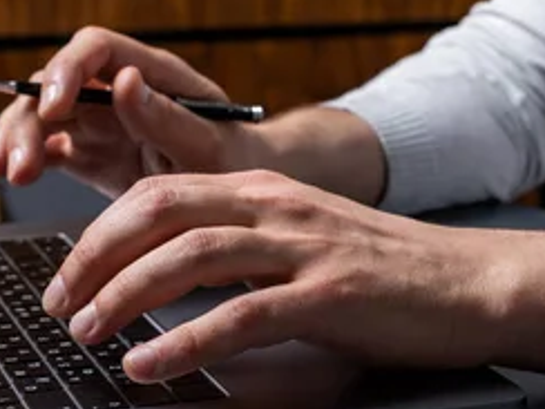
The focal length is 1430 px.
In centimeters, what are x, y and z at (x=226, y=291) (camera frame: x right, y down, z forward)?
(-3, 5, 85)

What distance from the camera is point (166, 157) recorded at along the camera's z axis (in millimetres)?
1009

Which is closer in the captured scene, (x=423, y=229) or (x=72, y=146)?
(x=423, y=229)

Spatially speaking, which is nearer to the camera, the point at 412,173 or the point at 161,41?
the point at 412,173

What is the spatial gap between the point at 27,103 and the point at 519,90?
17.6 inches

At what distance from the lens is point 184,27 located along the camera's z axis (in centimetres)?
215

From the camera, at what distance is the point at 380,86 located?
3.96 feet

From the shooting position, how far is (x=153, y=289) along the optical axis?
0.68 meters

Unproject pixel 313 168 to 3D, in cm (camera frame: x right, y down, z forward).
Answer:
(3, -3, 108)

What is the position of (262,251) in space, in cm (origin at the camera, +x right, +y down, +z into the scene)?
(0, 2, 69)

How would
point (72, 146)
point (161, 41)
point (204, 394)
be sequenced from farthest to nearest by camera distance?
point (161, 41)
point (72, 146)
point (204, 394)

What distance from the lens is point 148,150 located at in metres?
1.01

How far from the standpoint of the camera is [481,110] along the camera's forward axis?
1196mm

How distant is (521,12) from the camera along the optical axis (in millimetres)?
1268

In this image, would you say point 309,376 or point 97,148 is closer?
point 309,376

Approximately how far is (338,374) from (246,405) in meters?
0.06

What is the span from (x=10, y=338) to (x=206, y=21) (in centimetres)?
146

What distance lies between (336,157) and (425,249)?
38cm

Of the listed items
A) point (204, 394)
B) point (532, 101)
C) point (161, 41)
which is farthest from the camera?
point (161, 41)

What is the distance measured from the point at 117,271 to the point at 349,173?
0.42 metres

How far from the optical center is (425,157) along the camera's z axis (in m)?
1.13

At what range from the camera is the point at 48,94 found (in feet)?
3.12

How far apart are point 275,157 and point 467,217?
0.17 meters
